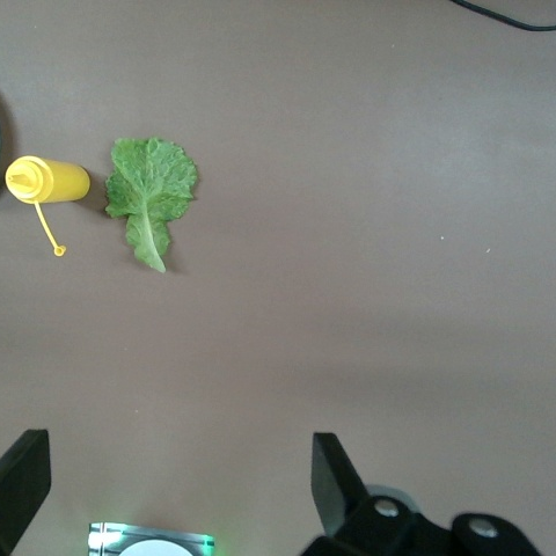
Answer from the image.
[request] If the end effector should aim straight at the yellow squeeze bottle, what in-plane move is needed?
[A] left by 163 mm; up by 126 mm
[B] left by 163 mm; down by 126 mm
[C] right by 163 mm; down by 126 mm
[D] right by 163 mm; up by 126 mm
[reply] A
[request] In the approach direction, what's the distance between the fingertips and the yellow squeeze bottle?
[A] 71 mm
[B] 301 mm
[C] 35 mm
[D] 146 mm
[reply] B
